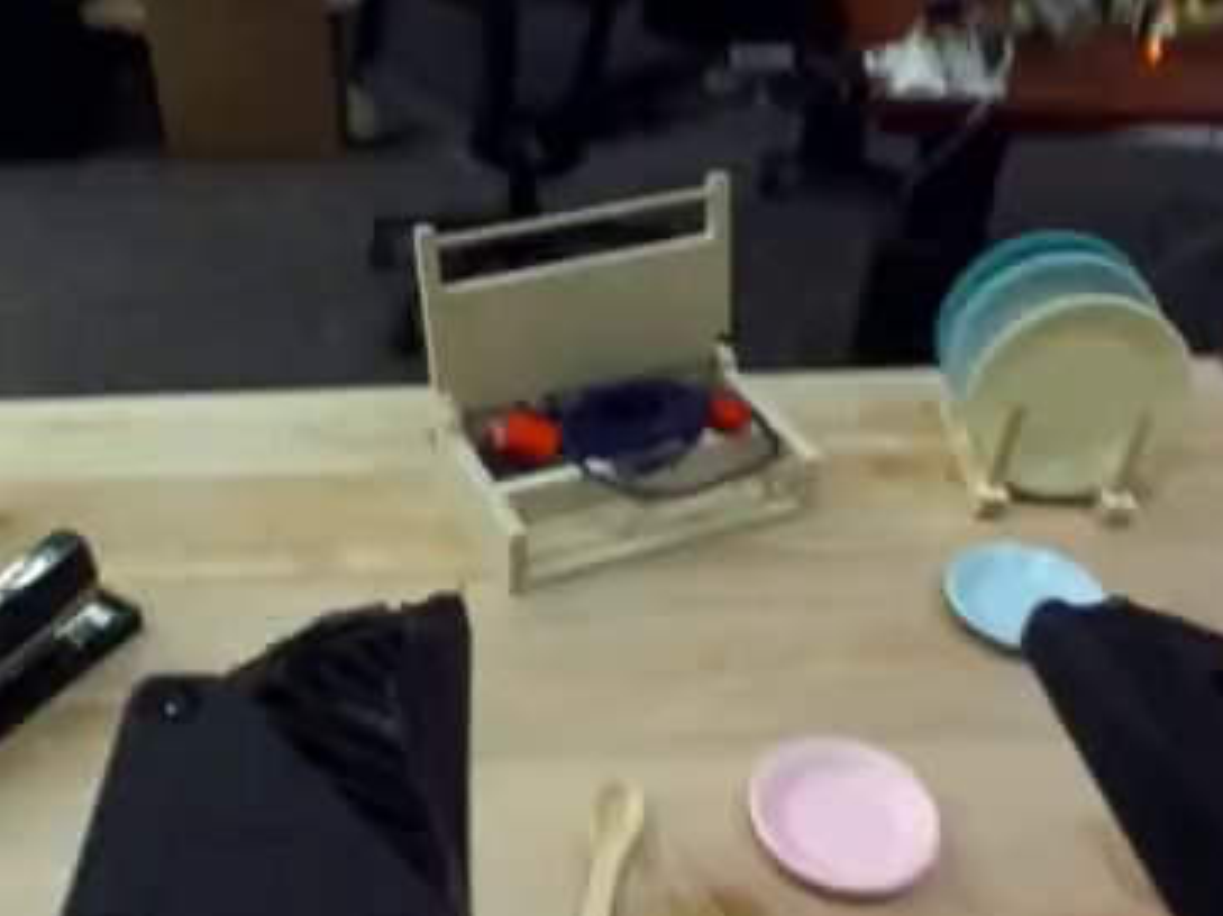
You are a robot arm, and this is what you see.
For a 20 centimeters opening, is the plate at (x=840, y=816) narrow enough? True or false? True.
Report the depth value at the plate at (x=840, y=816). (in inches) 20.7 inches.
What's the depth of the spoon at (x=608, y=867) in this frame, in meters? 0.513 meters.
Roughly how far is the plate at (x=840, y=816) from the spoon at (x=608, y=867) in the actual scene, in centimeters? 10.4 centimeters.
